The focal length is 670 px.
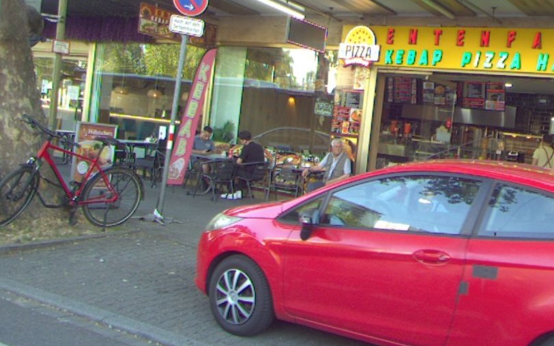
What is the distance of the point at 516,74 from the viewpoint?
9.60m

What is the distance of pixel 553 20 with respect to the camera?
30.5 feet

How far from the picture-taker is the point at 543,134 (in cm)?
1504

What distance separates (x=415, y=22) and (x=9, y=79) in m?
6.02

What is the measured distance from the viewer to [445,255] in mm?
4101

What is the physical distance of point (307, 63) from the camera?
1232 centimetres

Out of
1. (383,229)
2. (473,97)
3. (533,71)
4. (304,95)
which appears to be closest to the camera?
(383,229)

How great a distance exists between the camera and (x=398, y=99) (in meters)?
14.7

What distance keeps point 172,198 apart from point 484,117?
24.4 ft

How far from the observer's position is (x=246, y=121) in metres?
13.8

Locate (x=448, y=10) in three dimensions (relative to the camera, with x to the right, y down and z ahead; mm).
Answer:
(2599, -2374, 9901)

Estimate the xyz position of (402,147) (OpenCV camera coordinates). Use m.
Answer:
(3.22, -0.63, 16.85)

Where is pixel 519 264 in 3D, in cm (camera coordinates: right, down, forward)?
(144, 53, 383)

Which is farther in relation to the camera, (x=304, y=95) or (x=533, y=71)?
(x=304, y=95)

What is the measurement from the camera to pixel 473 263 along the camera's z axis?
399 centimetres

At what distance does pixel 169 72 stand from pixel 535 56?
1512 cm

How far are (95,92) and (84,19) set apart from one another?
1.57 m

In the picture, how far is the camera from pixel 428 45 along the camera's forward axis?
34.6 feet

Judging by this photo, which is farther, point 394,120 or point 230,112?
point 394,120

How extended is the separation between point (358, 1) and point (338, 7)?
0.81 meters

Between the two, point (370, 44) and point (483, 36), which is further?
point (370, 44)

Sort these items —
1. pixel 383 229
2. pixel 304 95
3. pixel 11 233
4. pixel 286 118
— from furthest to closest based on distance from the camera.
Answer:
1. pixel 286 118
2. pixel 304 95
3. pixel 11 233
4. pixel 383 229

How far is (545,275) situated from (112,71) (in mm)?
13722
